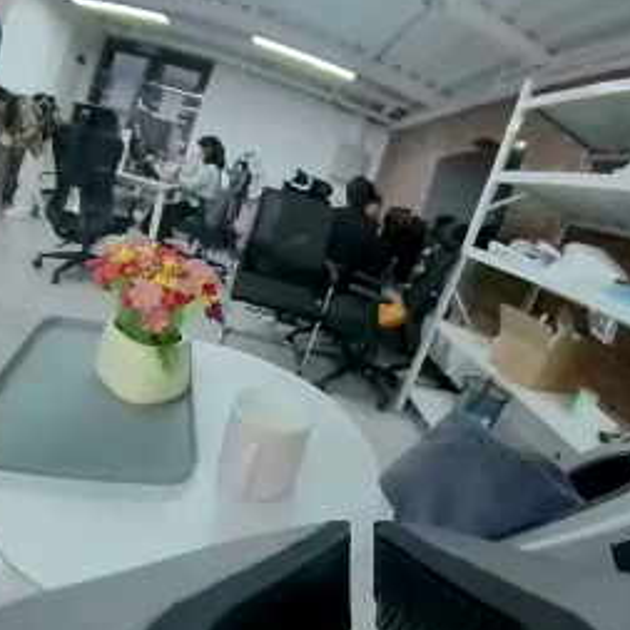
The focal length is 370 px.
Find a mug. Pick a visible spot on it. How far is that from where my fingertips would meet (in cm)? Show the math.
Where the fingertips would meet: at (386, 516), depth ≈ 11.0 cm
Mug: at (267, 446), depth ≈ 33.4 cm
Ahead = object depth − fingertip depth = 33.4 − 11.0 = 22.4 cm
Right of the fingertips ≈ -9.3 cm
Down from the fingertips ≈ 4.2 cm
Total distance = √(ahead² + right² + down²) = √(22.4² + (-9.3)² + 4.2²) = 24.6 cm
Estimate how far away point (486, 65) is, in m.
3.008
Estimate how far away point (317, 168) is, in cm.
505.8
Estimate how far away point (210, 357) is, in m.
0.591
